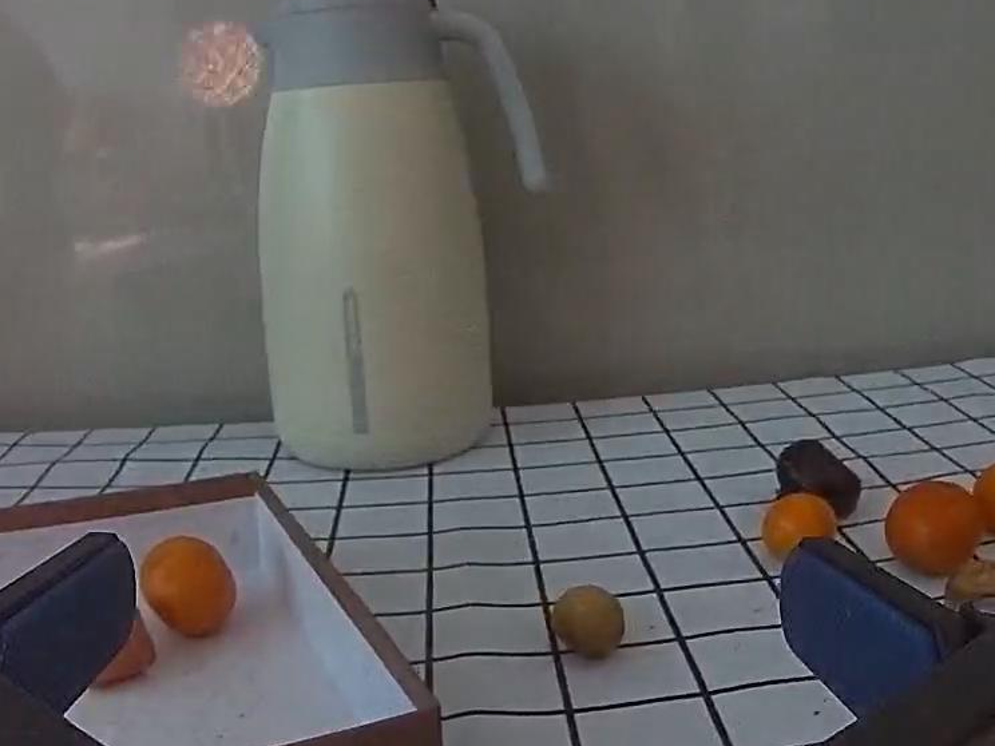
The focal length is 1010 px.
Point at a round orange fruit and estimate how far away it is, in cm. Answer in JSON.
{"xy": [189, 583], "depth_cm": 36.2}
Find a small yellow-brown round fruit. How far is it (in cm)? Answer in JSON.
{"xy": [590, 614], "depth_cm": 34.5}
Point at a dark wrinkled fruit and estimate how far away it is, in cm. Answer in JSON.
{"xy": [812, 468], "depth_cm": 44.3}
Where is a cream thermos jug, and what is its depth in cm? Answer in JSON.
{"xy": [375, 300], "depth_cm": 53.9}
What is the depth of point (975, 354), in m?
0.699
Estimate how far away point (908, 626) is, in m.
0.100
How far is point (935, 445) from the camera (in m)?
0.519
